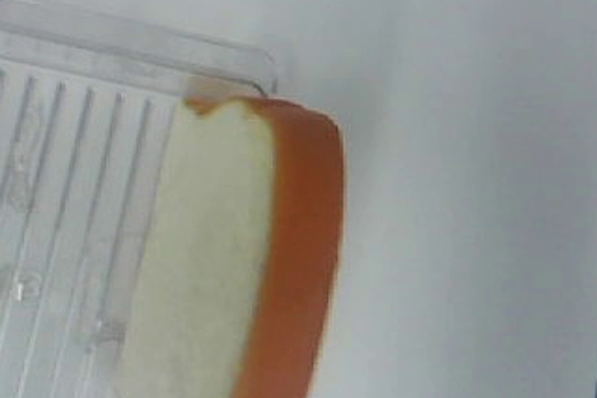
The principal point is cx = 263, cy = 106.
Q1. Estimate the white bread slice's position minus the fingertip point, component-wise along the camera axes x right, y down, z forward, in centimetres.
A1. (-0.6, 0.6, 11.3)

